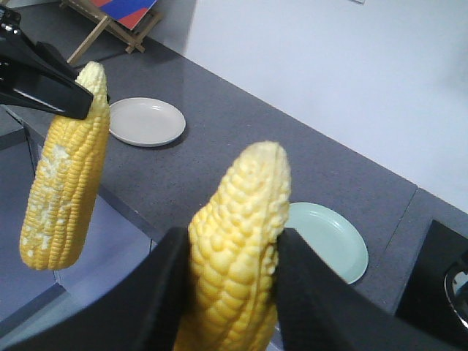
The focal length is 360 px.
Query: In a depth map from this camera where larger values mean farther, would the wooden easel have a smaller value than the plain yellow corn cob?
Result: No.
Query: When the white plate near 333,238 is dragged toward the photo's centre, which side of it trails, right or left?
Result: Right.
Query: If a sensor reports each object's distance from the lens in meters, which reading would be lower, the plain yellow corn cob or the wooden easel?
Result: The plain yellow corn cob.
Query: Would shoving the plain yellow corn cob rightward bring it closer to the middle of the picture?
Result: Yes.
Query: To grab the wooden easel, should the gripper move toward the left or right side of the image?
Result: Left.
